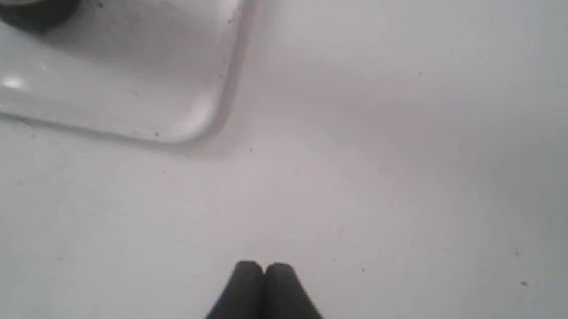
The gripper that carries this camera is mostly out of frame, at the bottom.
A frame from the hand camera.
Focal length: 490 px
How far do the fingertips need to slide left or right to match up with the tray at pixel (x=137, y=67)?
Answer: 8.3 cm to the left, roughly.
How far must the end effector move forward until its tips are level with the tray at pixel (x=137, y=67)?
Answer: Close to 24.1 cm.
